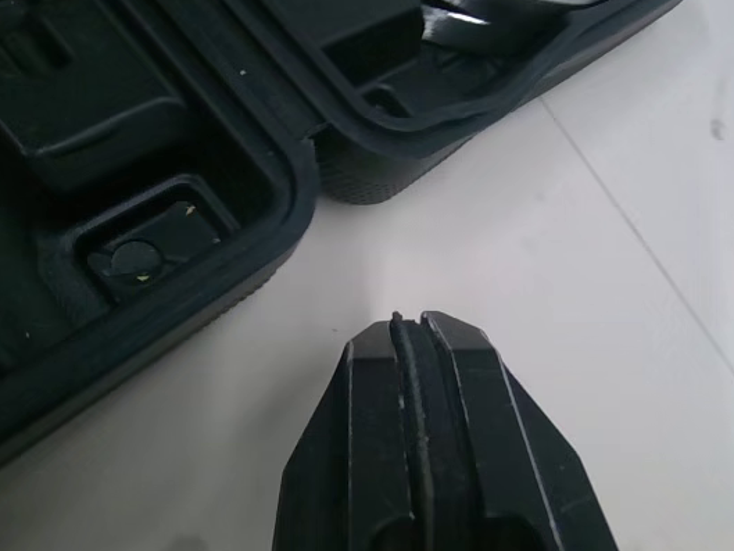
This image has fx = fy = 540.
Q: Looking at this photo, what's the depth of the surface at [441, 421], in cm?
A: Close to 6.5 centimeters.
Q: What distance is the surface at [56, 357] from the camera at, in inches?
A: The depth is 3.0 inches.
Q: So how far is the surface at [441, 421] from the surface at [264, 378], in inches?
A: roughly 2.1 inches
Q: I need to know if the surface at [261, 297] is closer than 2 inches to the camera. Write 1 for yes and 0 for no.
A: 0
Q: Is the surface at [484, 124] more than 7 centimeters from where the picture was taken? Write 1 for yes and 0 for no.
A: 1
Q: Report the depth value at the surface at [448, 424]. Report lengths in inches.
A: Its depth is about 2.5 inches.
